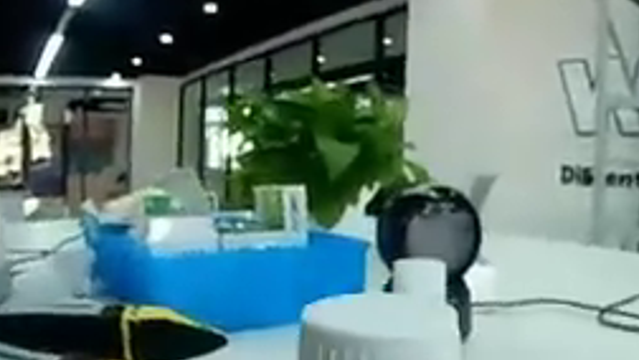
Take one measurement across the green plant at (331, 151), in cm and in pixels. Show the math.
Actual size ≈ 28.0 cm
Opposite edges: (233, 170), (405, 137)
Size in the image = sqrt((405 - 233)^2 + (170 - 137)^2) = 175 px
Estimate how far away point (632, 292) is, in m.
0.661
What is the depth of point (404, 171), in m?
0.894
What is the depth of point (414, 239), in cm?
45.0
